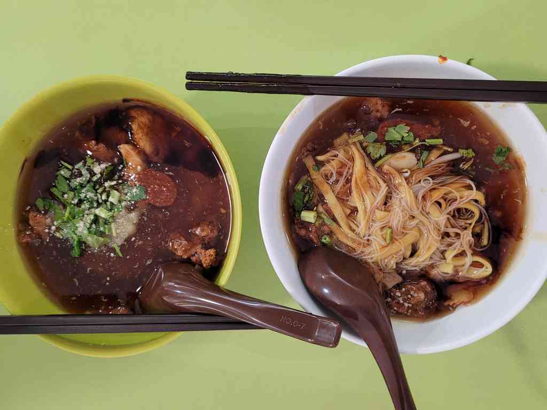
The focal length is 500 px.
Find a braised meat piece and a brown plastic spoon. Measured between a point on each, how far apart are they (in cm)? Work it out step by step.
Braised meat piece: pixel (412, 298), depth ≈ 35.5 cm
Brown plastic spoon: pixel (229, 303), depth ≈ 31.4 cm
Difference in the image plane ≈ 12.6 cm
Depth difference = 35.5 - 31.4 = 4.1 cm
Total distance = √(difference in the image plane² + depth difference²) = √(12.6² + 4.1²) = 13.3 cm
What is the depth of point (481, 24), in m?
0.39
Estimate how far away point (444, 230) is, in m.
0.36
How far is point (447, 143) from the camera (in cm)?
36.0
